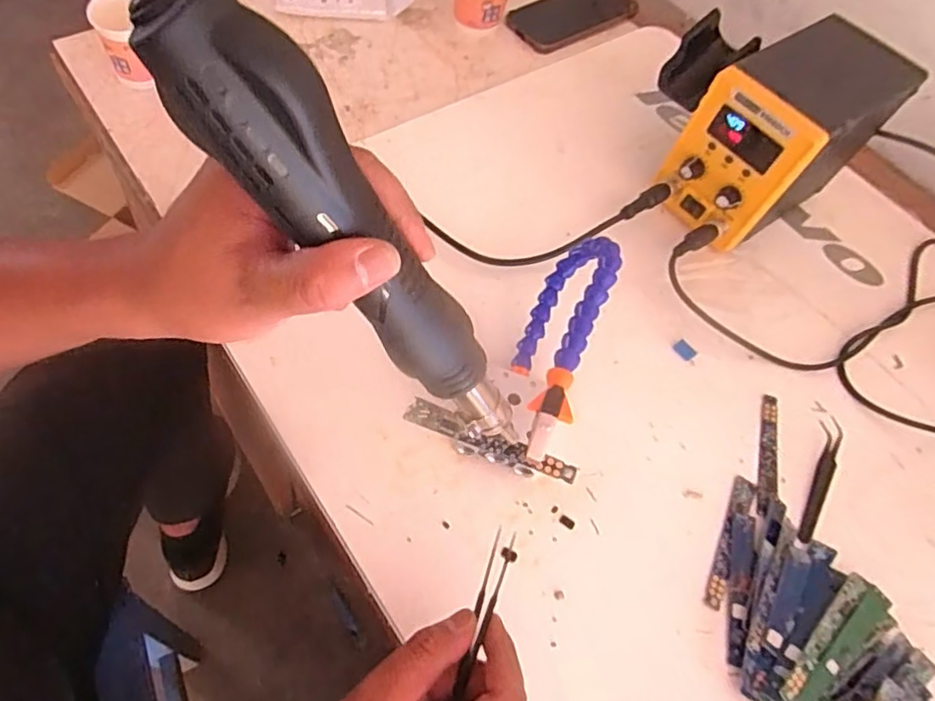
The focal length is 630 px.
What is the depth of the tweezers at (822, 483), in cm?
46.3
